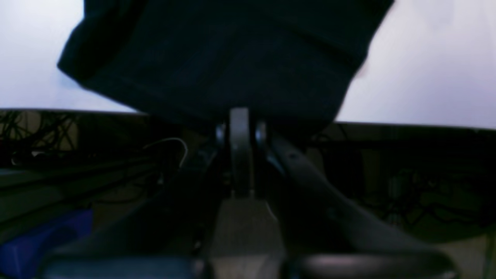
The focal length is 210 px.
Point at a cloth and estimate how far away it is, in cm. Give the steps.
Pixel: (186, 58)
Endpoints: (58, 65), (360, 65)
Apparent span = 360 - 58 = 302 px
Physical span ~ 23.2 cm
Depth = focal length * physical span / apparent span = 210 * 23.2 / 302 = 16.1 cm
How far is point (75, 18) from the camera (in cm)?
15.0
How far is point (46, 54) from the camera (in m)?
0.15
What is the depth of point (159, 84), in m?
0.16
